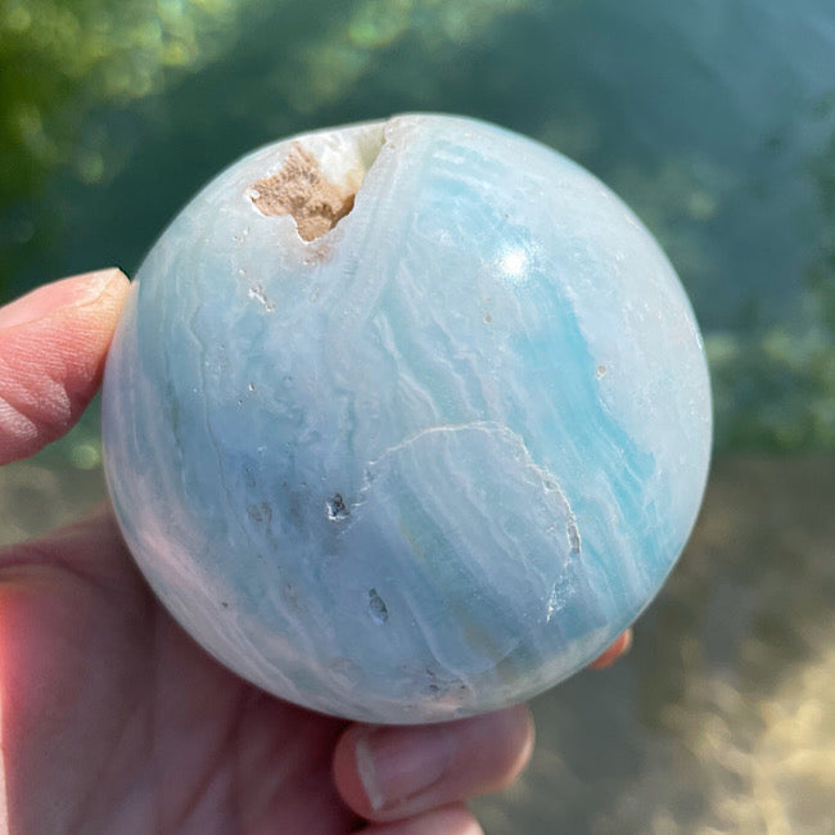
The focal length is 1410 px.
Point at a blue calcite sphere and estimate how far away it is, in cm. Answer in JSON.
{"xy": [406, 419], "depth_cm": 16.4}
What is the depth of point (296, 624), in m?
0.172
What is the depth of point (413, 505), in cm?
16.5
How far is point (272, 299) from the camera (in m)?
0.169
